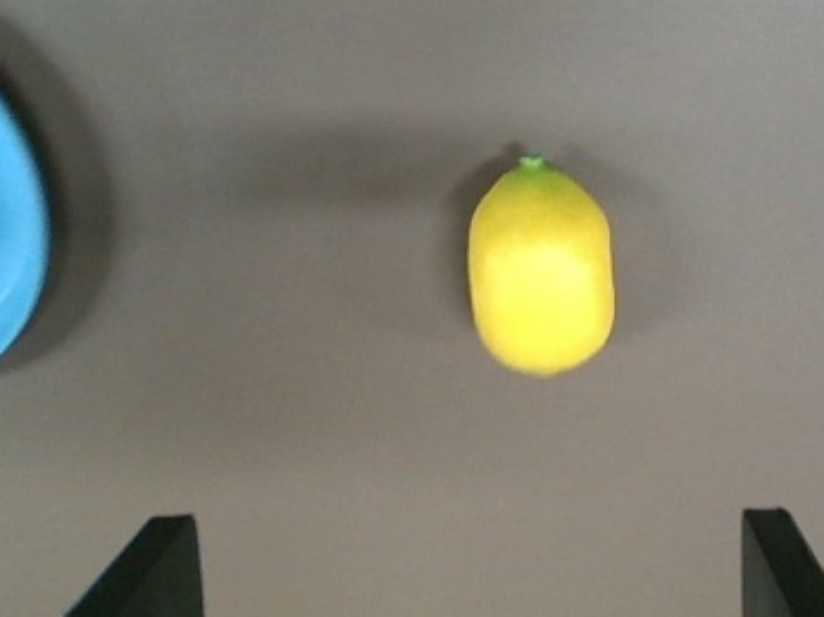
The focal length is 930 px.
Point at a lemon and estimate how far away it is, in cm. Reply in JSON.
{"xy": [541, 270], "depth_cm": 34.9}
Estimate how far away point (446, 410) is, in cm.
44.5
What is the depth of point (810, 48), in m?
0.378
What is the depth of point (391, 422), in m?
0.448
